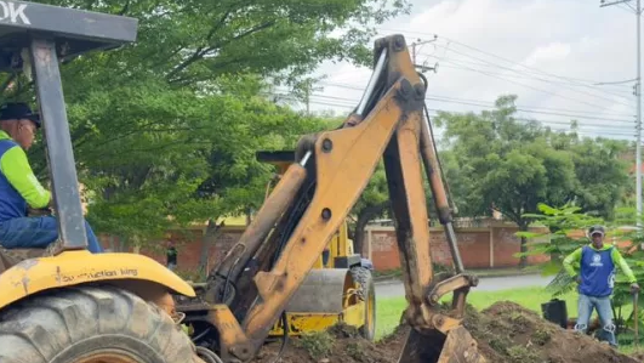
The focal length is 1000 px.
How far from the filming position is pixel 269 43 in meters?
11.0

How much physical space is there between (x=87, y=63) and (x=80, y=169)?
1.16m

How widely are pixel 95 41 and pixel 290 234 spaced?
247 centimetres

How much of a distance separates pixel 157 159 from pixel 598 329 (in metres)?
6.04

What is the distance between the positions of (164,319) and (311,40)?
6447mm

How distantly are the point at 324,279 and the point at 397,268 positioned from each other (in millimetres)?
28506

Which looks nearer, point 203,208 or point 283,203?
point 283,203

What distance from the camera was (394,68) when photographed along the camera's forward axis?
8320mm

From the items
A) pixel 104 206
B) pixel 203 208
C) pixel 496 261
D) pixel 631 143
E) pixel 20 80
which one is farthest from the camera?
pixel 631 143

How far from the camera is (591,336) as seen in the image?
11.4 m

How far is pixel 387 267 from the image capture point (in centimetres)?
3936

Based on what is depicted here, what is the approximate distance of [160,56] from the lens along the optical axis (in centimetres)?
998

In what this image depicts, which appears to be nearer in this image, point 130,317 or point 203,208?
point 130,317

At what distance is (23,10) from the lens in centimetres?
553

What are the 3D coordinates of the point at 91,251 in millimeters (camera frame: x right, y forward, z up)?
(-1313, 5741, -403)

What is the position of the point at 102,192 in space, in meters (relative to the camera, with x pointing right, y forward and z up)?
(-2.66, 12.23, -0.14)

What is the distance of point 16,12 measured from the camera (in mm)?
5485

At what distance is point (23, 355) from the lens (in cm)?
495

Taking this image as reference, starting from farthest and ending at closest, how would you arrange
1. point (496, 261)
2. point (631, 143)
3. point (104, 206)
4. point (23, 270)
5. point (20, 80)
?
point (631, 143), point (496, 261), point (104, 206), point (20, 80), point (23, 270)

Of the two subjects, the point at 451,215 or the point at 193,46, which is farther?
the point at 193,46

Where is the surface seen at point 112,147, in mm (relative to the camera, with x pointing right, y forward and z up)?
(-2006, 9691, 321)

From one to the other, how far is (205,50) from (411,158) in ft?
10.6

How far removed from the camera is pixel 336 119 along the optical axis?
16.4 meters
